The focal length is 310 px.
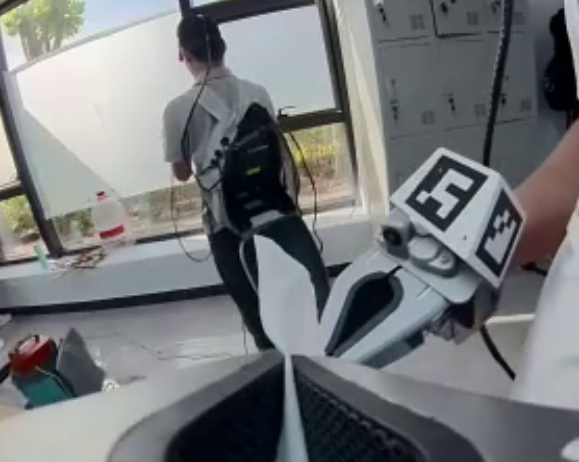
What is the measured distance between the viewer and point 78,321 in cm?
215.5

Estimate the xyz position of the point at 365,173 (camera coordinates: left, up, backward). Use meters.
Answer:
(-0.484, 0.361, -1.940)

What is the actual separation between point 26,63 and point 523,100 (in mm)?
3404

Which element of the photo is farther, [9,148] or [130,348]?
[9,148]

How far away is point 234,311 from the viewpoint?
80.67 inches

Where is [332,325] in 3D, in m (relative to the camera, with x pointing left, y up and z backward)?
(-0.034, -0.076, -0.245)

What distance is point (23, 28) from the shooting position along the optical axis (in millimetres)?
1703

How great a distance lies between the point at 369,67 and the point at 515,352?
153.6 cm

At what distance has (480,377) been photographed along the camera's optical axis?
1.266 metres

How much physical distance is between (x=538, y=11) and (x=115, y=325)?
3.642m

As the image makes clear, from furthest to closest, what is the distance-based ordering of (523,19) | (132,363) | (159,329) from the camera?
(159,329) > (132,363) > (523,19)

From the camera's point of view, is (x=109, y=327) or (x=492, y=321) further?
(x=109, y=327)

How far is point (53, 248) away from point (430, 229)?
9.922 ft

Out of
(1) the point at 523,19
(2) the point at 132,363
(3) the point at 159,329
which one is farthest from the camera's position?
(3) the point at 159,329

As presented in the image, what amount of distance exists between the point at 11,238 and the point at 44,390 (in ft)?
6.627

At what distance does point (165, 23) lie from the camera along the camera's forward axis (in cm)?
179.3

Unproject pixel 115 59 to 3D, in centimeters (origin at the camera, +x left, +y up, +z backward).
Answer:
(124.8, 121.6, -186.9)

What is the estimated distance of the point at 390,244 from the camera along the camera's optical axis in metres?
0.248

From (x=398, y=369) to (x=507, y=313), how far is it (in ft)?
2.303

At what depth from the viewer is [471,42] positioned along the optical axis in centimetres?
123.0

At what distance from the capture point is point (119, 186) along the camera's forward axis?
2225mm

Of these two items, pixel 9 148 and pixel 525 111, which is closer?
pixel 525 111

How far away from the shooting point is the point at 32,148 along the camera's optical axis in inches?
81.26
